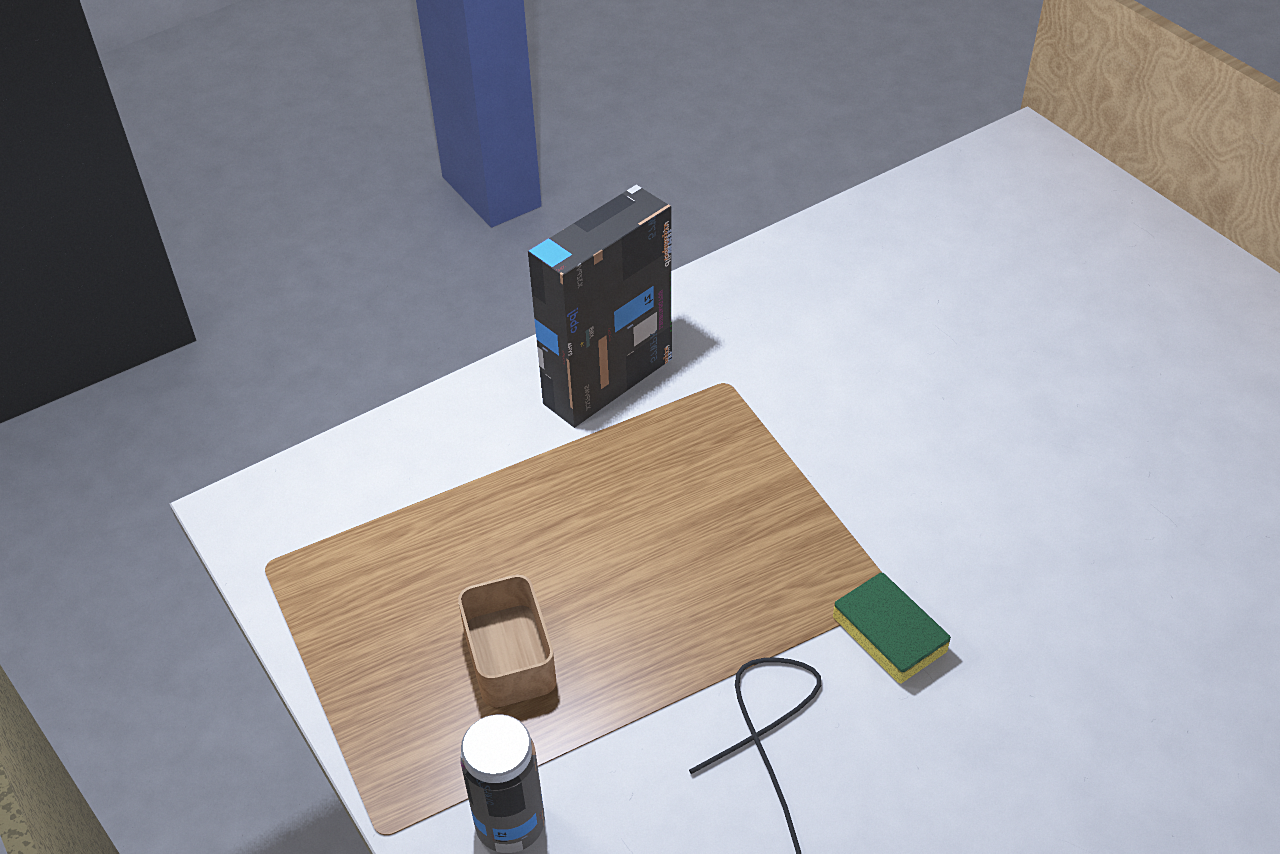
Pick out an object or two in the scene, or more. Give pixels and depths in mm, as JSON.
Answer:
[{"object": "box", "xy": [603, 303], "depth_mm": 1553}, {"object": "sponge", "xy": [891, 627], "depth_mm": 1415}]

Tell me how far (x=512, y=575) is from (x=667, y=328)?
39.4cm

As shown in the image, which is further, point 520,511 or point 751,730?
point 520,511

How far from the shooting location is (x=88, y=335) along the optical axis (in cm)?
290.6

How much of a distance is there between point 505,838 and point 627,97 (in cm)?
270.3

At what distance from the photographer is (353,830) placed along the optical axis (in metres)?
2.289

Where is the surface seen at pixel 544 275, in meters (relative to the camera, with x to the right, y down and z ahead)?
(-0.101, -0.161, 1.501)

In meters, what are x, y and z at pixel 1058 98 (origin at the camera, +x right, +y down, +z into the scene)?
(0.593, -0.465, 2.004)

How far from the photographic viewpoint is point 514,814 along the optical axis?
1234mm

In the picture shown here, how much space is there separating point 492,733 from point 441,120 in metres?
2.318

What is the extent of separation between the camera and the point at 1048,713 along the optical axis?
1.378 metres

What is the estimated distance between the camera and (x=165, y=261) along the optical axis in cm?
290.2

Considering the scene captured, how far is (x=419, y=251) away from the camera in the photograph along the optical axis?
10.722 ft

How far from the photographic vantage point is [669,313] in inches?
65.38

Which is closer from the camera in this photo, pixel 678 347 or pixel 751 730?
pixel 751 730

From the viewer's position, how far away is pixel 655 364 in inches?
66.88

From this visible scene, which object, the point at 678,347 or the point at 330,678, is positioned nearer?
the point at 330,678

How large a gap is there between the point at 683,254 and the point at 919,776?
2049 mm
